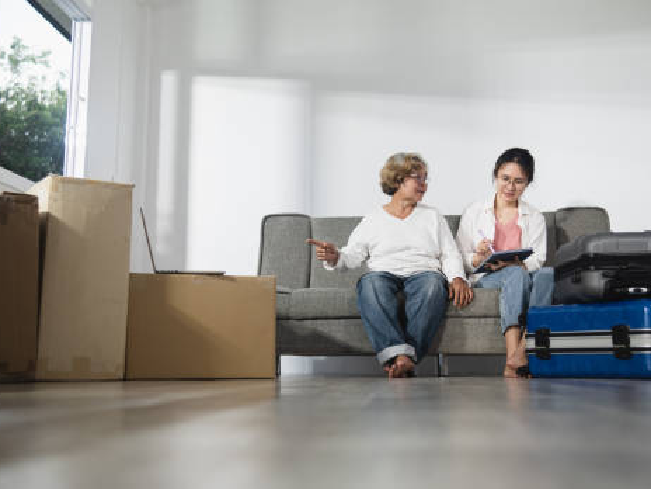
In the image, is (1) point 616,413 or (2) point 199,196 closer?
(1) point 616,413

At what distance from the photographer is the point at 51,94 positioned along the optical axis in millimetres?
3283

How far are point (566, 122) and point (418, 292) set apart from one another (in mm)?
1996

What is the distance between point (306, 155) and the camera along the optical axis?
3.93m

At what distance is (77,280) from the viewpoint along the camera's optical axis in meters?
2.04

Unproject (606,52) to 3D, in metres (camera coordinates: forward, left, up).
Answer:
(3.90, -1.75, 1.19)

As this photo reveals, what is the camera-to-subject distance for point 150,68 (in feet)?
13.5

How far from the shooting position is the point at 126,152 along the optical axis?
3911 millimetres

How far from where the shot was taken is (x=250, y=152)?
397 cm

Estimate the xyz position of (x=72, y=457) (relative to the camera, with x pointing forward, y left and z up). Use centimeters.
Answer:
(40, 16, -14)

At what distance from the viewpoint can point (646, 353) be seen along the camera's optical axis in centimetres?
190

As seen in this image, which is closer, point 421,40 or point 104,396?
point 104,396

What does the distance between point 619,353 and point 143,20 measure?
3528mm

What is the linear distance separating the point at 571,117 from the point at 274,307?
8.19 ft

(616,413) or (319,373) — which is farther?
(319,373)

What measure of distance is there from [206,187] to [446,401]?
10.5 ft

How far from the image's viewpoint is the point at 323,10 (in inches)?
161

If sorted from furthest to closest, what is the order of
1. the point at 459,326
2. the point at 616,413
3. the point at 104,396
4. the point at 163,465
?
the point at 459,326 → the point at 104,396 → the point at 616,413 → the point at 163,465

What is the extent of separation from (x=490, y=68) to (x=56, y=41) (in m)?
2.53

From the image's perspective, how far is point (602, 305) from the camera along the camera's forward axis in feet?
6.71

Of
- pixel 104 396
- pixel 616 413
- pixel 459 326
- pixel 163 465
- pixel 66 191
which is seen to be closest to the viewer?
pixel 163 465

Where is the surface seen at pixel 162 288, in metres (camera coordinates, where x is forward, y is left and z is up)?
(2.20, 0.57, -0.15)

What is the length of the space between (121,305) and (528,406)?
159 centimetres
